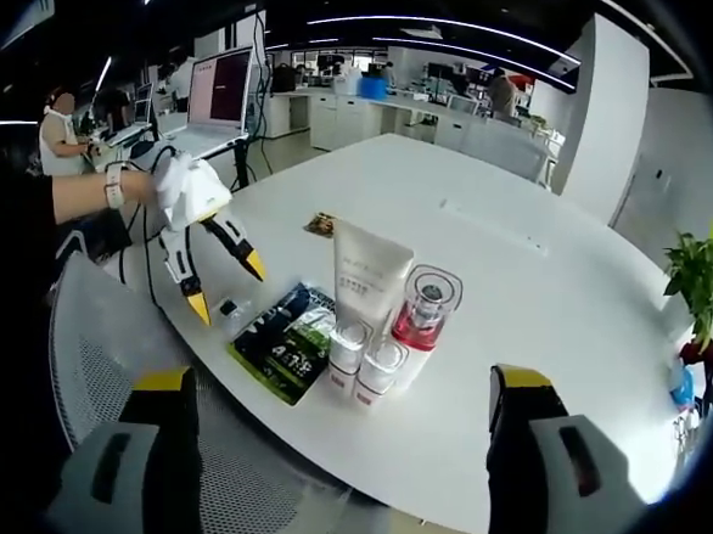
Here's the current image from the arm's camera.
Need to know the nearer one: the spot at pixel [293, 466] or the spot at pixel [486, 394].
The spot at pixel [293, 466] sits closer.
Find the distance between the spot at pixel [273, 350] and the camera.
Depth: 28.4 cm.
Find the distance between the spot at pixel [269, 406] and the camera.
Close to 23.5 cm.
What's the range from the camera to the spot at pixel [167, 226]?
I'd estimate 22.5 cm.
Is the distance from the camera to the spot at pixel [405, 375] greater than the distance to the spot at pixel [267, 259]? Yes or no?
no
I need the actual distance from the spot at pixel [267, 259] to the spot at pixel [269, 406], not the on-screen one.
Roughly 24.2 cm.
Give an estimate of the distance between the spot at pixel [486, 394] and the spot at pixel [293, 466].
About 23.1 cm, straight-line.
